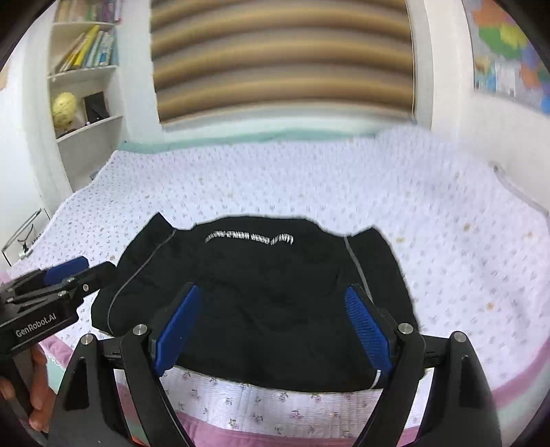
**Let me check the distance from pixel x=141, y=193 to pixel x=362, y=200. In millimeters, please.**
My estimate is 817 millimeters.

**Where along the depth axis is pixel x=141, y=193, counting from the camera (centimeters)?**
About 73.7 centimeters from the camera.

